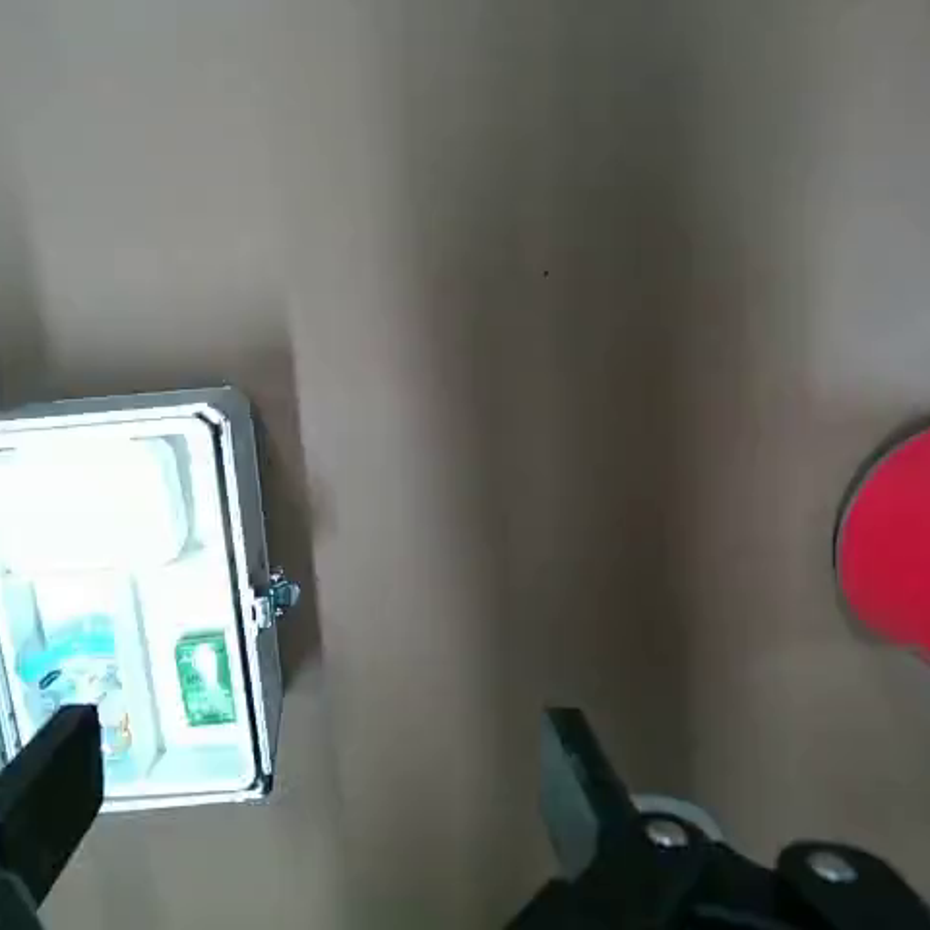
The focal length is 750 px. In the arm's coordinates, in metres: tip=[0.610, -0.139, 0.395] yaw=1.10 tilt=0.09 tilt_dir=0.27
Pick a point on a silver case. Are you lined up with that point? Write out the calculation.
Silver case: pixel (113, 582)
Spot straight below the gripper: (331, 441)
Gap right in the picture ≈ -0.138 m
Gap up in the picture ≈ -0.075 m
Picture right, in the arm's axes = (cos(yaw), sin(yaw)) = (cos(1.10), sin(1.10)) = (0.454, 0.891)
Picture up, in the arm's axes = (-sin(yaw), cos(yaw)) = (-0.891, 0.454)
Move = gap right × picture right + gap up × picture up = -0.138 × (0.454, 0.891) + (-0.075) × (-0.891, 0.454) = (0.004, -0.157) m
Goal = tip + move = (0.610, -0.139) + (0.004, -0.157) = (0.614, -0.296) m
Distance to move = √(0.004² + (-0.157)²) = 0.157 m
Lined up (within 0.02 m)? 0.157 ≥ 0.02, so no
